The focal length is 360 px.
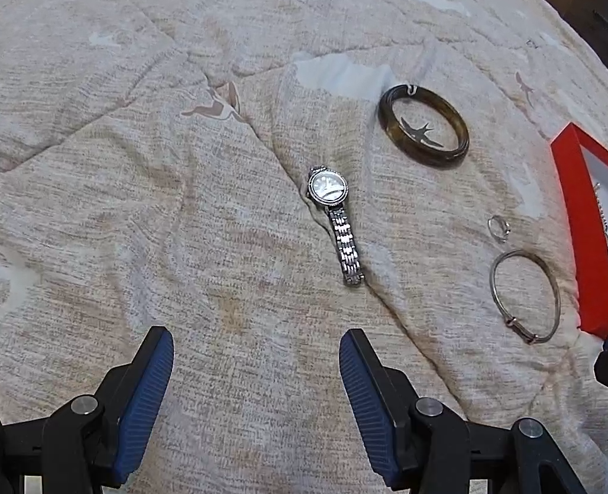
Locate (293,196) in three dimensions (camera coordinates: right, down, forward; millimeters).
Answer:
(-6, -28, 204)

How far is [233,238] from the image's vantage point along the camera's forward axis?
18.5cm

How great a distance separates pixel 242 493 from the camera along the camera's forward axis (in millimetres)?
134

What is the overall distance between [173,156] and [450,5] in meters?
0.505

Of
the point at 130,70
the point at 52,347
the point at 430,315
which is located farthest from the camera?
the point at 130,70

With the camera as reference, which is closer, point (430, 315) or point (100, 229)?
point (100, 229)

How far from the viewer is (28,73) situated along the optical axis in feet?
0.634

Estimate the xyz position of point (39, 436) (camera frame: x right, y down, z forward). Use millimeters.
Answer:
(-59, 45, 59)

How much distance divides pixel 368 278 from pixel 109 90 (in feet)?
0.667

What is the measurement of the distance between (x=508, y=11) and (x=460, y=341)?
2.378ft

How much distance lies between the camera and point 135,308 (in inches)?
6.19

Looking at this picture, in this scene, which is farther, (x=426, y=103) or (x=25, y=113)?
(x=426, y=103)

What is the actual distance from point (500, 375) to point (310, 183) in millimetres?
162

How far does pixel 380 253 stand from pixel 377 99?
0.410 ft

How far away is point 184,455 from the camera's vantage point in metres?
0.135

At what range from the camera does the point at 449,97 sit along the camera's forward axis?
0.925ft

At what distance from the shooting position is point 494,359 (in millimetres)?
188

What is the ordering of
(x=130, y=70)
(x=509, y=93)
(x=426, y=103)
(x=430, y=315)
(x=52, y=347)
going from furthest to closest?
(x=509, y=93)
(x=426, y=103)
(x=130, y=70)
(x=430, y=315)
(x=52, y=347)

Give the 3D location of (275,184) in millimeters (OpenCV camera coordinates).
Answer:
(-16, -35, 204)

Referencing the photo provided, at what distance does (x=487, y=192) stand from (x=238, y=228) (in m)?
0.181

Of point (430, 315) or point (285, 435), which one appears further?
point (430, 315)

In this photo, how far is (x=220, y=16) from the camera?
0.273m

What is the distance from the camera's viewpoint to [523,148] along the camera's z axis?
28.0 centimetres
